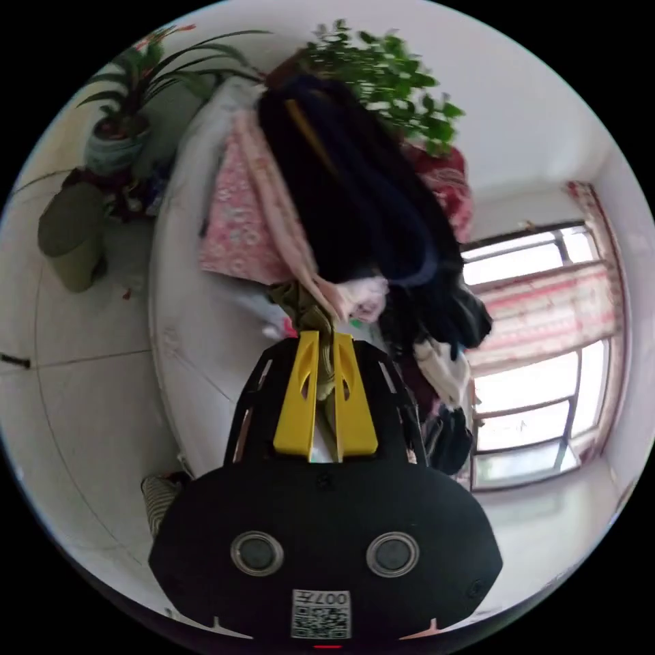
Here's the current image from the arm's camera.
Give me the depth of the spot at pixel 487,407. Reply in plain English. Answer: From the viewpoint of this photo, the spot at pixel 487,407 is 5.4 ft away.
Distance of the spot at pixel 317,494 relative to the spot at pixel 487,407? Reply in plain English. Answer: The segment joining the spot at pixel 487,407 and the spot at pixel 317,494 has a length of 8.5 ft.
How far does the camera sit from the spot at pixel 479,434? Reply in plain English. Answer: The camera is separated from the spot at pixel 479,434 by 5.6 ft.
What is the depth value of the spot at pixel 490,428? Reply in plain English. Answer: The photo places the spot at pixel 490,428 at a depth of 5.4 ft.
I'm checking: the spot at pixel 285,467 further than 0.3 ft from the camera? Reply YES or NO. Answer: NO
